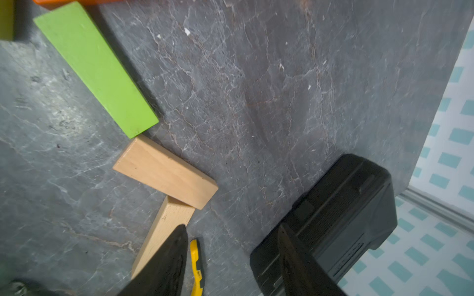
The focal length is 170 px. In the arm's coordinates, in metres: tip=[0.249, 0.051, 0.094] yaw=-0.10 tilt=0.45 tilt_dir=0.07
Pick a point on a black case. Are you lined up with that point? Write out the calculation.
Black case: at (343, 220)
Going straight down, the gripper lands at: (197, 166)
Gap right in the picture ≈ 0.175 m
Gap up in the picture ≈ -0.088 m
Picture right, in the arm's axes = (cos(yaw), sin(yaw)) = (cos(-0.10), sin(-0.10)) = (0.995, -0.100)
Picture up, in the arm's axes = (-sin(yaw), cos(yaw)) = (0.100, 0.995)
Move = gap right × picture right + gap up × picture up = 0.175 × (0.995, -0.100) + (-0.088) × (0.100, 0.995) = (0.165, -0.105) m
Target = tip + move = (0.249, 0.051) + (0.165, -0.105) = (0.414, -0.054) m
Length of the move = √(0.165² + (-0.105)²) = 0.196 m
Lined up (within 0.02 m)? 0.196 ≥ 0.02, so no
